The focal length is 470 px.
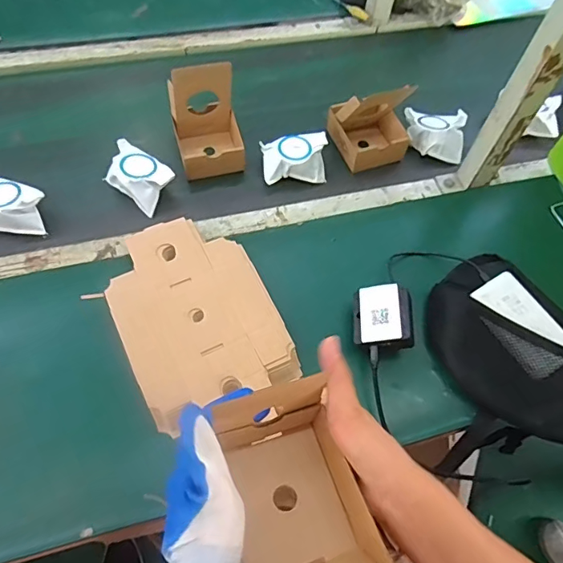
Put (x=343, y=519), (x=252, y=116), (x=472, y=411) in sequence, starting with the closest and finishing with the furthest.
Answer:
1. (x=343, y=519)
2. (x=472, y=411)
3. (x=252, y=116)

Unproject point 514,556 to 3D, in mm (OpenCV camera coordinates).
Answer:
(162, 192, 329)

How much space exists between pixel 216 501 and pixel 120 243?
1.525 feet

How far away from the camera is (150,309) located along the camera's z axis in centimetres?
60.9

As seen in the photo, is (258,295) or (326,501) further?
(258,295)

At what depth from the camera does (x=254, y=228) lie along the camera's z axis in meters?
0.721

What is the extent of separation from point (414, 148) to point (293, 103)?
0.888ft

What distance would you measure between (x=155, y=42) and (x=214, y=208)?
0.407m

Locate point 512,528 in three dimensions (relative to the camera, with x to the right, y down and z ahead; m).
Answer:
(0.601, 0.643, 1.230)

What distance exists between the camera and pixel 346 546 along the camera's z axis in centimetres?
37.9

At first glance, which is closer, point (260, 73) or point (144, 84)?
point (144, 84)

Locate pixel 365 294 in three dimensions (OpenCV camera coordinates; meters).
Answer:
(0.113, 0.018, 0.635)

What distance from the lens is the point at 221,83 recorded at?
0.734 meters

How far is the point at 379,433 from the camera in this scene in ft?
1.209

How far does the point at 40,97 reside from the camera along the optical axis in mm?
838

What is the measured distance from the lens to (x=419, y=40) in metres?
1.045

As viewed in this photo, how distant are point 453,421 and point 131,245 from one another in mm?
485

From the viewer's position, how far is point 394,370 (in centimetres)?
64.3

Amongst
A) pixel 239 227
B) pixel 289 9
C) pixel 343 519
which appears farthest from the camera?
pixel 289 9

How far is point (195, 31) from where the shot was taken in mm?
982

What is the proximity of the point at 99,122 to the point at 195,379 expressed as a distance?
1.713ft

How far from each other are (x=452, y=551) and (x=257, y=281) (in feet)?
1.290

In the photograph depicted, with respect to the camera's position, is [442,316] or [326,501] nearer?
[326,501]
